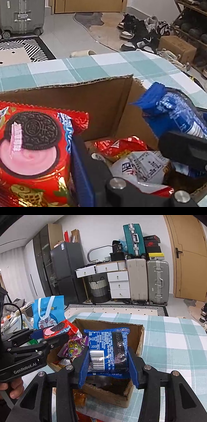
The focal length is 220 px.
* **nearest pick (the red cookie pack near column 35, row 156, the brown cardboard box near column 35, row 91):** The red cookie pack.
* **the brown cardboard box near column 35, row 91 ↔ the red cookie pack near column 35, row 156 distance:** 0.6 feet.
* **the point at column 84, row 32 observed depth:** 8.0 feet.
